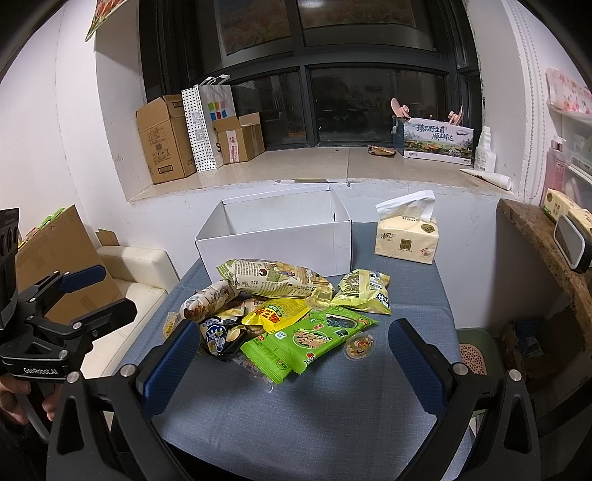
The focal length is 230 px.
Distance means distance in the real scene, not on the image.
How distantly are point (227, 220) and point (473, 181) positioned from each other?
727 millimetres

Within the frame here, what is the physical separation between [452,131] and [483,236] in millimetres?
409

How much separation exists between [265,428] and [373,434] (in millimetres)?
134

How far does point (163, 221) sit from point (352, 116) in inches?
37.25

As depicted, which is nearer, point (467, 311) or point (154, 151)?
point (467, 311)

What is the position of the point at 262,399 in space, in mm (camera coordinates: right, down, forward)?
(-40, 191, 260)

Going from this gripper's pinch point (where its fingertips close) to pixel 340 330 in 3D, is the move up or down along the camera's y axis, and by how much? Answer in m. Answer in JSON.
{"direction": "down", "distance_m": 0.059}

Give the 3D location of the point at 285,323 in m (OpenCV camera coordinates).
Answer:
(-0.009, 0.095, 0.308)

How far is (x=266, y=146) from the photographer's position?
1080 millimetres

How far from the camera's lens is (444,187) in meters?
0.477

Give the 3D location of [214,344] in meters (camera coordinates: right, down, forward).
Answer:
(-0.111, 0.127, 0.297)

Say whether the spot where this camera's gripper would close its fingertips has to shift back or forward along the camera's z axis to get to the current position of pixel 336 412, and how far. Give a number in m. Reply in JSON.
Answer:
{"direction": "forward", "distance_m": 0.103}

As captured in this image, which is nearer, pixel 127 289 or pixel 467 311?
pixel 467 311

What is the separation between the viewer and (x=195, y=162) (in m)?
0.891

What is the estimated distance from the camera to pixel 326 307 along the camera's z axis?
0.353 meters

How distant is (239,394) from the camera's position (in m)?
0.266

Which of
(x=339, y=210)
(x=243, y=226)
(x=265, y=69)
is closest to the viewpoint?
(x=339, y=210)

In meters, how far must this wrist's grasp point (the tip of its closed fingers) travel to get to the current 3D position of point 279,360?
0.158

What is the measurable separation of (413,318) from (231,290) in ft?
0.999

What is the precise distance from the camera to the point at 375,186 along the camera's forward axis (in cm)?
53.8

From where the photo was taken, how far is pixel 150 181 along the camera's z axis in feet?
2.972

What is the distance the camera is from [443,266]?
1.991 ft

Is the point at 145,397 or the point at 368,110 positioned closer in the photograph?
the point at 145,397

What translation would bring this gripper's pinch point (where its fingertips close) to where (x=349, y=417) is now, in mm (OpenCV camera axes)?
(71, 164, 95)

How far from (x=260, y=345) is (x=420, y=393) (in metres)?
0.240

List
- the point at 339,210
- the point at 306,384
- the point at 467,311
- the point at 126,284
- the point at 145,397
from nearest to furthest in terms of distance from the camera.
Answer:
the point at 145,397 → the point at 306,384 → the point at 339,210 → the point at 467,311 → the point at 126,284

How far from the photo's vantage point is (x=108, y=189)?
779 mm
